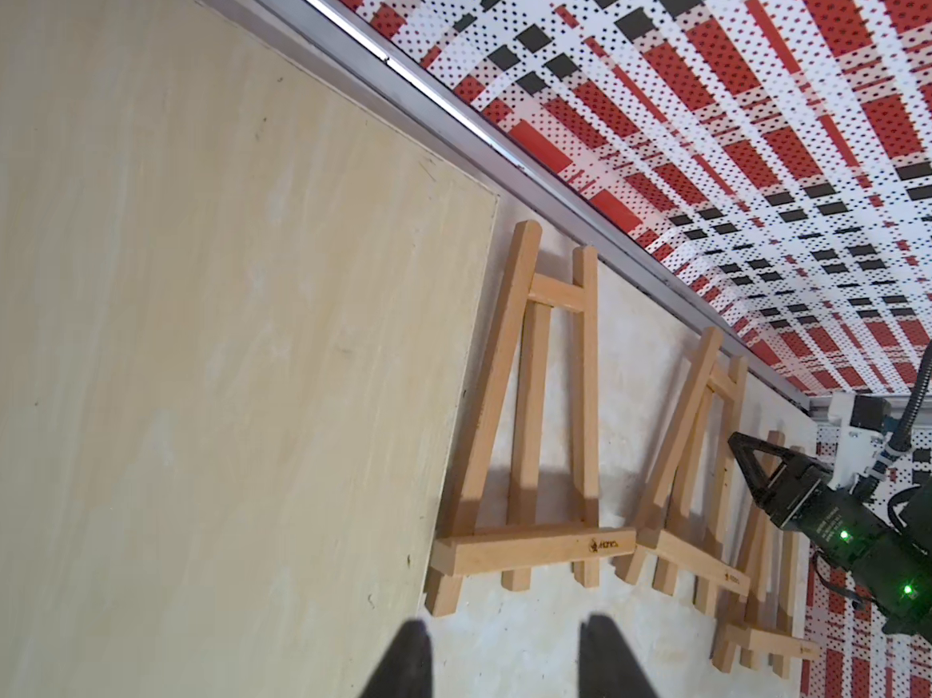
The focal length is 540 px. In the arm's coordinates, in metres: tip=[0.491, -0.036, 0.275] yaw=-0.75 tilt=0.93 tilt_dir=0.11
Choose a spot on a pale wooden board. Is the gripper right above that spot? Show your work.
Pale wooden board: pixel (92, 430)
Spot straight below the gripper: (191, 519)
Offset right in the picture: about -0.047 m
Offset up in the picture: about 0.041 m
Picture right, in the arm's axes = (cos(yaw), sin(yaw)) = (cos(-0.75), sin(-0.75)) = (0.732, -0.682)
Picture up, in the arm's axes = (-sin(yaw), cos(yaw)) = (0.682, 0.732)
Move = offset right * picture right + offset up * picture up = -0.047 * (0.732, -0.682) + 0.041 * (0.682, 0.732) = (-0.006, 0.062) m
New position = tip + move = (0.491, -0.036) + (-0.006, 0.062) = (0.485, 0.026) m
Length of the move = sqrt((-0.006)^2 + 0.062^2) = 0.062 m
Lined up (within 0.02 m)? 0.062 >= 0.02, so no
